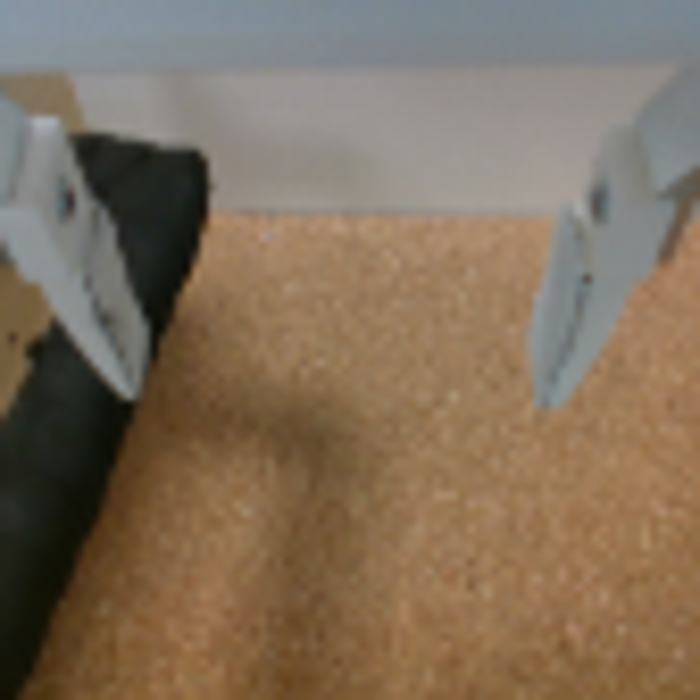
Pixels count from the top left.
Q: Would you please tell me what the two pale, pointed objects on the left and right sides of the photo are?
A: They are the two fingers of the gripper.
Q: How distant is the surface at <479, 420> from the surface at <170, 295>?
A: 19.1 cm
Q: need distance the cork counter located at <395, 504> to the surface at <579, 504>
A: 7.9 cm
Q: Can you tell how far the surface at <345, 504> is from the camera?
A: 38.8 cm
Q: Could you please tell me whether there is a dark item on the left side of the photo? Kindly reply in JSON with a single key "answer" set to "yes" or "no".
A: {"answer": "yes"}
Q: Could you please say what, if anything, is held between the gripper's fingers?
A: Nothing is held between them.
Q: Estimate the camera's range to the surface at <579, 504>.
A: 38.0 cm
